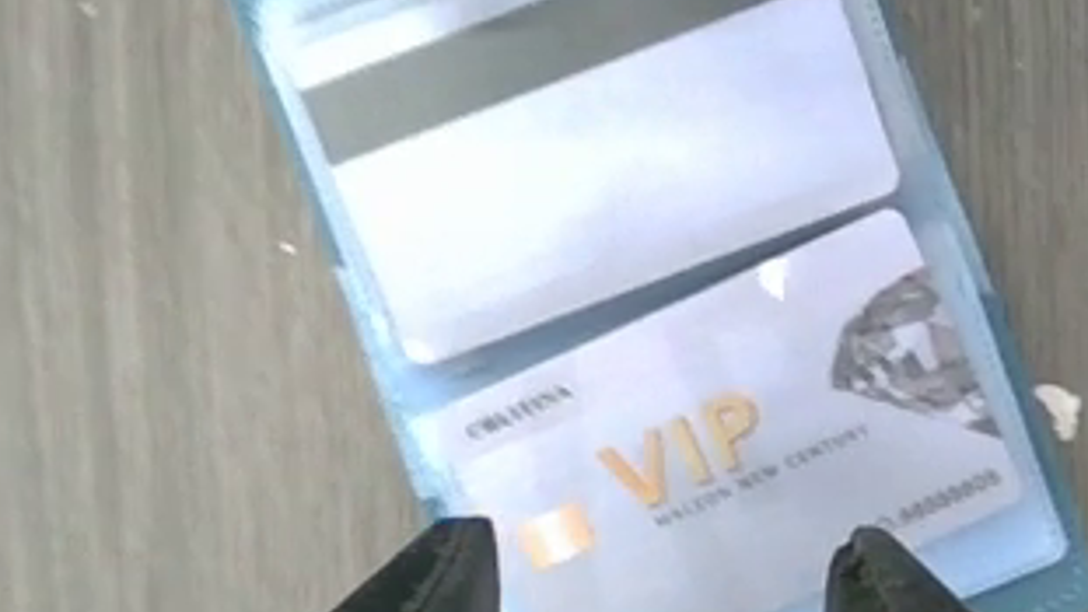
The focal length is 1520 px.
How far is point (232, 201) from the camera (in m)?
0.260
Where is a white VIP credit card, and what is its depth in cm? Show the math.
Pixel: (673, 463)
Edge pixels: (661, 308), (797, 604)
Span in the image = sqrt((797 - 661)^2 + (604 - 308)^2) = 326 px
Real span: about 5.4 cm
Depth = focal length * real span / span in the image = 1520 * 5.4 / 326 = 25.2 cm
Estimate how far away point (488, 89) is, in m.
0.239
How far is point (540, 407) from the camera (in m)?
0.251
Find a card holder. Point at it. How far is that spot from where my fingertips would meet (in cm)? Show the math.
Where the fingertips would meet: at (650, 559), depth: about 14.9 cm
Card holder: at (641, 218), depth: about 24.4 cm
Ahead = object depth - fingertip depth = 24.4 - 14.9 = 9.5 cm
Right of the fingertips: about -0.3 cm
Down from the fingertips: about -4.3 cm
Total distance = sqrt(ahead^2 + right^2 + down^2) = sqrt(9.5^2 + (-0.3)^2 + (-4.3)^2) = 10.4 cm
